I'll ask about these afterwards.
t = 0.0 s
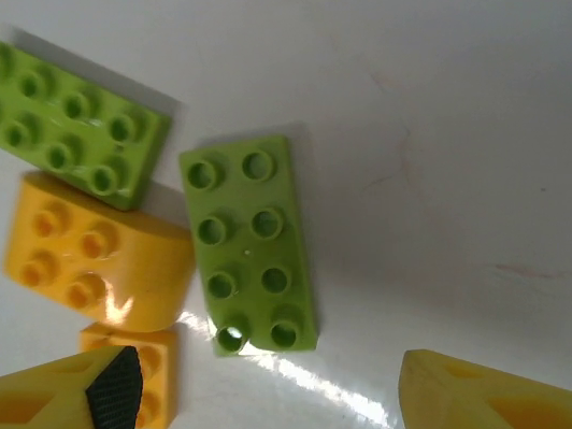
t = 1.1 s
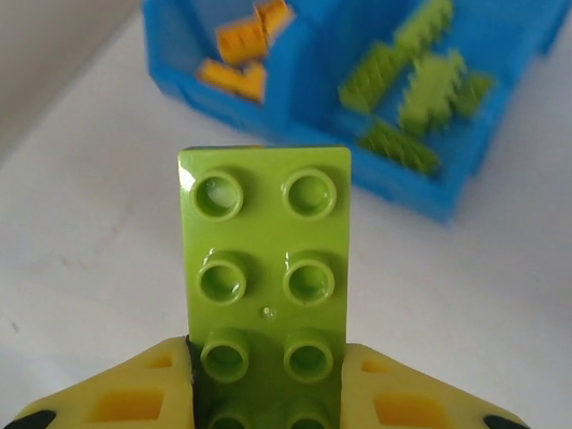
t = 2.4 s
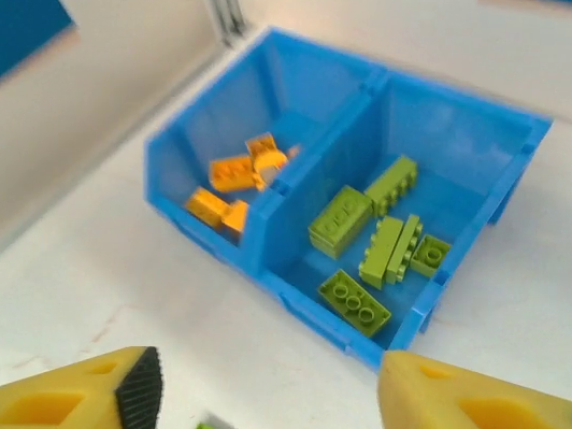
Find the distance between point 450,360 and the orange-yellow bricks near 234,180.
28.3 centimeters

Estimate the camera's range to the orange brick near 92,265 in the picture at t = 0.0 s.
12.2 centimeters

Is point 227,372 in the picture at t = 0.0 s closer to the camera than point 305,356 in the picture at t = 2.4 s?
yes

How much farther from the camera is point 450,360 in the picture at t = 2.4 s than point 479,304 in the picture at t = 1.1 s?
6.2 centimeters

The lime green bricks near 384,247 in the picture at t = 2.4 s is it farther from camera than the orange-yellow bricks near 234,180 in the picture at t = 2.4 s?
no

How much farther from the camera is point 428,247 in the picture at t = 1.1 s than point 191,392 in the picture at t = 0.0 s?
19.5 centimeters

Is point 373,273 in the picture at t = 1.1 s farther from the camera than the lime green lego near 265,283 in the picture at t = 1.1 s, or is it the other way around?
point 373,273 in the picture at t = 1.1 s

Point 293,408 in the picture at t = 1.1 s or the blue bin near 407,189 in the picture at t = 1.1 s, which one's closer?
point 293,408 in the picture at t = 1.1 s

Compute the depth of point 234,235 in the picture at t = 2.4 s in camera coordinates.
45.8 centimeters

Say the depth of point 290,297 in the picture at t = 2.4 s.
37.0 centimeters

